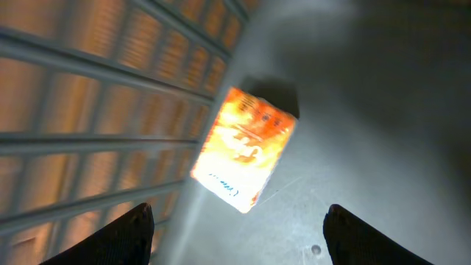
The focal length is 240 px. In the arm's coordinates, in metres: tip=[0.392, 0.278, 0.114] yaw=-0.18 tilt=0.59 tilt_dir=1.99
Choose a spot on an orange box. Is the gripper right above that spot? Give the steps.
Orange box: pixel (252, 129)
Spot straight below the gripper: (276, 181)
Gap right in the picture ≈ -0.010 m
Gap up in the picture ≈ 0.037 m
Picture right, in the arm's axes = (cos(yaw), sin(yaw)) = (cos(-0.18), sin(-0.18)) = (0.984, -0.179)
Picture up, in the arm's axes = (-sin(yaw), cos(yaw)) = (0.179, 0.984)
Move = gap right * picture right + gap up * picture up = -0.010 * (0.984, -0.179) + 0.037 * (0.179, 0.984) = (-0.003, 0.038) m
Goal = tip + move = (0.392, 0.278) + (-0.003, 0.038) = (0.389, 0.316) m
Distance to move = sqrt((-0.003)^2 + 0.038^2) = 0.038 m
Lined up (within 0.02 m)? 0.038 >= 0.02, so no
